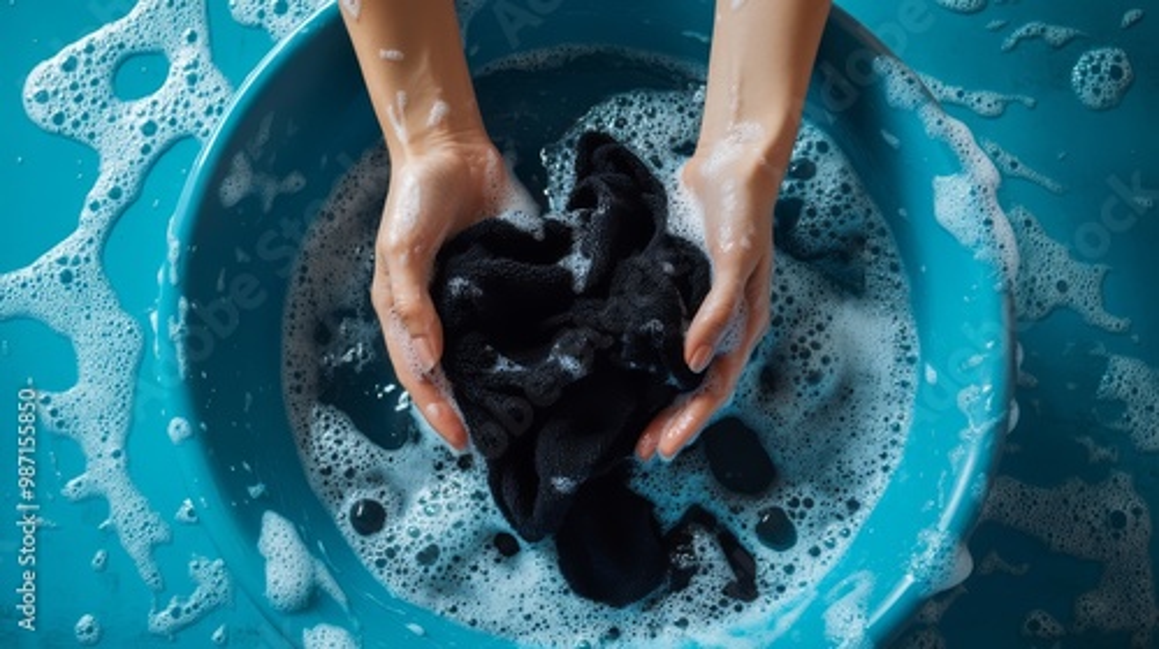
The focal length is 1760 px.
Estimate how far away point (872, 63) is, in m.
1.091
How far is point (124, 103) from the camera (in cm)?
123.5
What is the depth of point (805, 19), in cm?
105.5
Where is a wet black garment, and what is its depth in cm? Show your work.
Position in the image: (576, 360)
Edge pixels: (580, 142), (580, 592)
Apparent size = 592 - 142 = 450 px
Real size ~ 27.0 cm
Depth = focal length * real size / apparent size = 1760 * 27.0 / 450 = 105.6 cm
